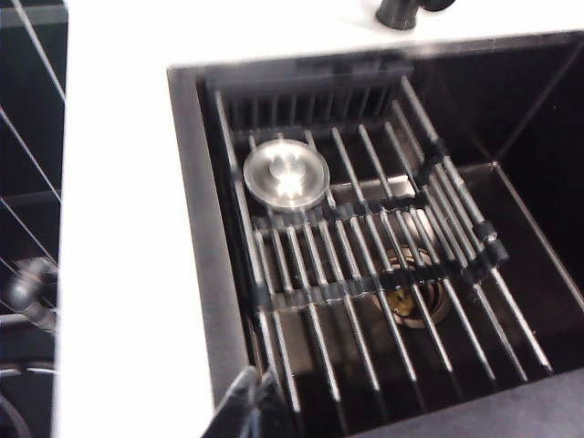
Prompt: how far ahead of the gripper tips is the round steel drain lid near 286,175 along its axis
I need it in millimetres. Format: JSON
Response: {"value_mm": 311}

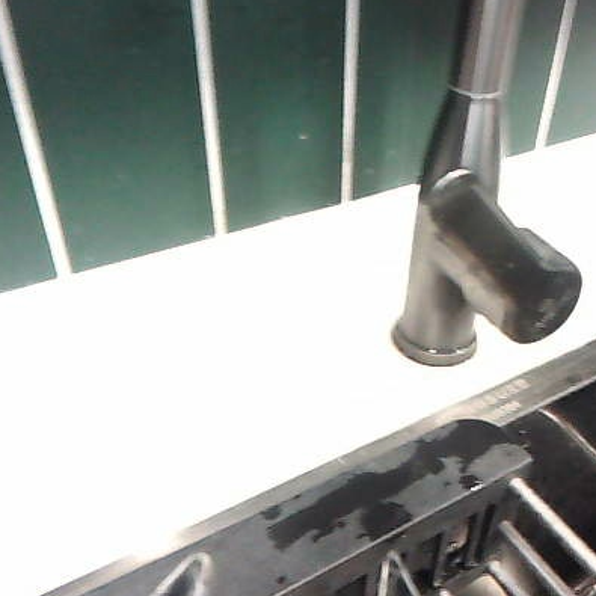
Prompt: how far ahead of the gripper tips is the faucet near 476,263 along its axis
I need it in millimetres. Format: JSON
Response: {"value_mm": 170}

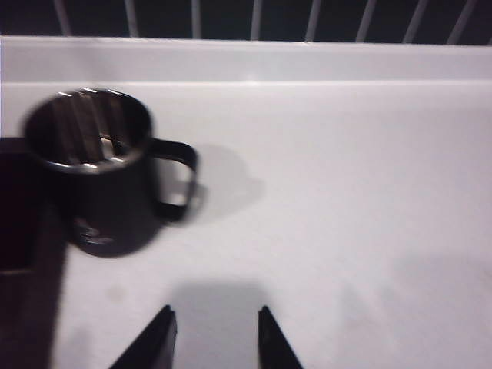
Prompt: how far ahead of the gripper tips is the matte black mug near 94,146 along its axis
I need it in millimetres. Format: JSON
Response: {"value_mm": 198}

